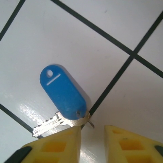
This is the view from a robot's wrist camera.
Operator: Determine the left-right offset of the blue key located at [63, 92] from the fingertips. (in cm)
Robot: Left: 2.3 cm
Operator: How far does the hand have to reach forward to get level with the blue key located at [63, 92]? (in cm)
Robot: Approximately 2.3 cm
